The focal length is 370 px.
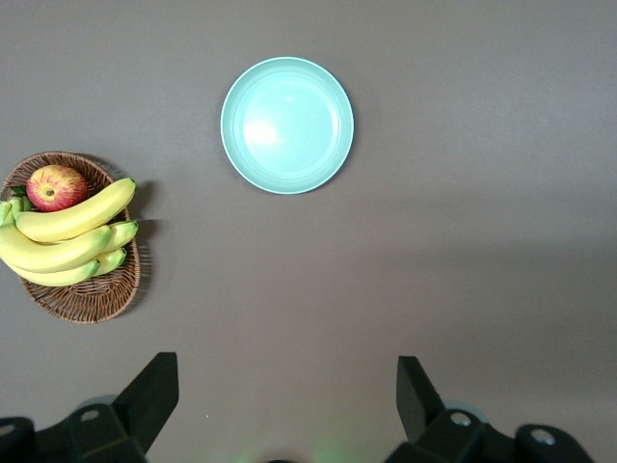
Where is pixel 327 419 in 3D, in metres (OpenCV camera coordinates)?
(0.029, 0.335, 0.680)

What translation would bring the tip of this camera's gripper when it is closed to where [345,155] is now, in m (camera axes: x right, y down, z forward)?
(0.062, -0.183, 0.400)

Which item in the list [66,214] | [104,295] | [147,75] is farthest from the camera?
[104,295]

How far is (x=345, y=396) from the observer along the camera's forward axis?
0.67m

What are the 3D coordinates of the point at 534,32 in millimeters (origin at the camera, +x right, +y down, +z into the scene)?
(331, -302, 549)

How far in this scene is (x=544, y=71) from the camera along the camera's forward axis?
0.56m

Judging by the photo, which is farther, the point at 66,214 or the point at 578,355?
the point at 578,355

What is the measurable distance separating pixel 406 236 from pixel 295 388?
1.092ft

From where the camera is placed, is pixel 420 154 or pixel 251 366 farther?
pixel 251 366

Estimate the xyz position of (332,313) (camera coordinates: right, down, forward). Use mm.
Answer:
(35, 132, 639)

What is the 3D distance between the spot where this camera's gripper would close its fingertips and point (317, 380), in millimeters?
538

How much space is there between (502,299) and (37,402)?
854mm

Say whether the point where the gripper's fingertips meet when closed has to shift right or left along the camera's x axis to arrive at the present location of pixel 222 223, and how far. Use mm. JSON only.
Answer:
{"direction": "left", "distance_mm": 135}

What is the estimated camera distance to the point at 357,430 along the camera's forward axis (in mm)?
684

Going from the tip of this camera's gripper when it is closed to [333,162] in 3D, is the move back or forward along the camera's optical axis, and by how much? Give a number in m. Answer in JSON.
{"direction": "forward", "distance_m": 0.409}

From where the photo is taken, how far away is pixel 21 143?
587 millimetres

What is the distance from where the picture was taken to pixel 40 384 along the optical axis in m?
0.67

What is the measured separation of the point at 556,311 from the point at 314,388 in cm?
44.0

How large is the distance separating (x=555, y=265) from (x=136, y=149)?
2.333 ft

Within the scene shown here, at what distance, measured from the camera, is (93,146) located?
587 mm

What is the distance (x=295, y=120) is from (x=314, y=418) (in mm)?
523

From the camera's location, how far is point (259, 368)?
2.170ft

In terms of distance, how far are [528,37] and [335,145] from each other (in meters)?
0.33

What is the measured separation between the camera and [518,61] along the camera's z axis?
0.56 metres

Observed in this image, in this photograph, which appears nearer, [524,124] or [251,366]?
[524,124]

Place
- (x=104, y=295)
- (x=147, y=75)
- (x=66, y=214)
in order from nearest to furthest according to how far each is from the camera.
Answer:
1. (x=66, y=214)
2. (x=147, y=75)
3. (x=104, y=295)

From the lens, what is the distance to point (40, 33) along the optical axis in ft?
1.82
